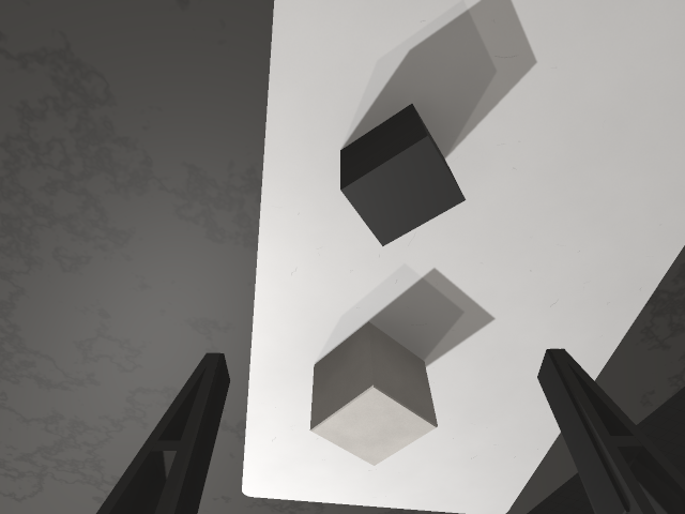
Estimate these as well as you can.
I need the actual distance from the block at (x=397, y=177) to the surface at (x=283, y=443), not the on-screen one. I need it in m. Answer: 0.272 m
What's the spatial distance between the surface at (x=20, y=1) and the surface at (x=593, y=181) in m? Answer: 0.294 m
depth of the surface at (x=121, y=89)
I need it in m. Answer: 0.227 m
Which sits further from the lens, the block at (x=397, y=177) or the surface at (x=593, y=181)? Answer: The surface at (x=593, y=181)
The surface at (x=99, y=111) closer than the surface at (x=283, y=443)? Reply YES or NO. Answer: YES
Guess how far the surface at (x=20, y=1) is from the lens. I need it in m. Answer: 0.206 m
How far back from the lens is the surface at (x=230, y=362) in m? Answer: 0.331 m
